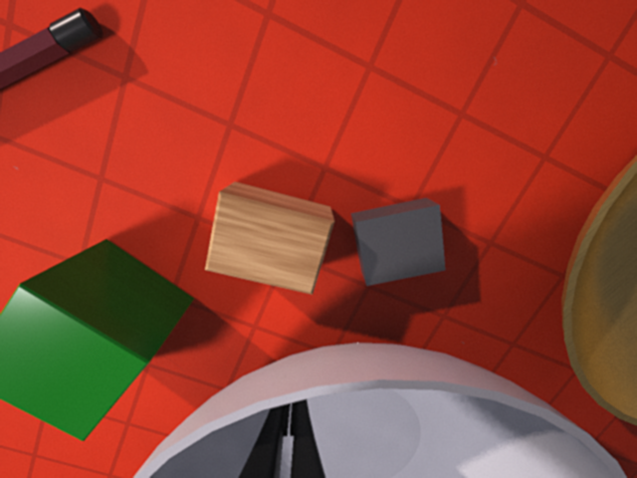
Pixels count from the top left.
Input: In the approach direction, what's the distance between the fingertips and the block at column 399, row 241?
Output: Around 0.4 inches to go.
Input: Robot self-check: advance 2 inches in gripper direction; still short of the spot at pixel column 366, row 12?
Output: Nope.
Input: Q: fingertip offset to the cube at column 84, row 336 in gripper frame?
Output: Should be 2.5 inches left, 1.6 inches up and 0.9 inches back.
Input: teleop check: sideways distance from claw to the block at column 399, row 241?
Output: Just about 1.7 inches right.
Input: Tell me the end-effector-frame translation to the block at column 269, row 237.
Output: Should be 0.3 inches left, 2.7 inches up and 0.1 inches back.
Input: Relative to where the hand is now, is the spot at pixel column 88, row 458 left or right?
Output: Left.
